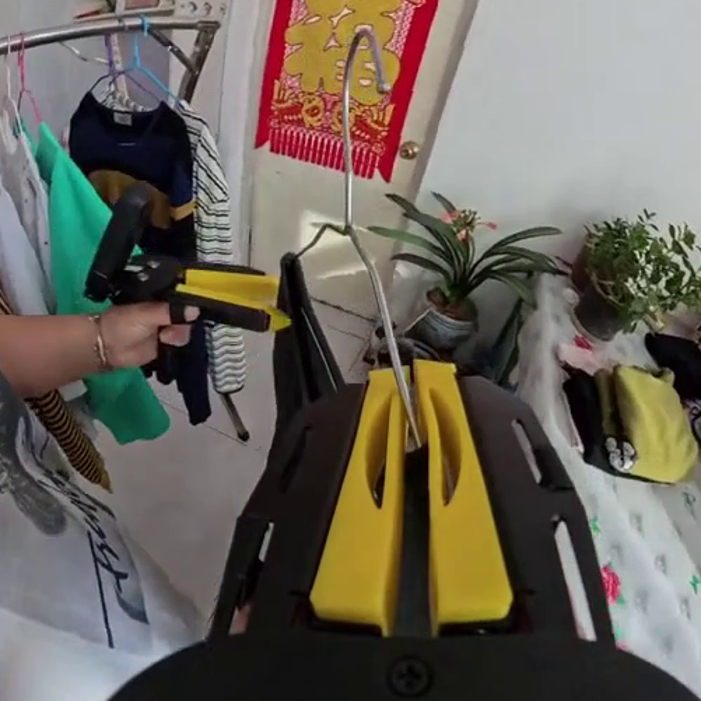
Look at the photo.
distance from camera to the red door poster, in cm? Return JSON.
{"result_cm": 108.2}
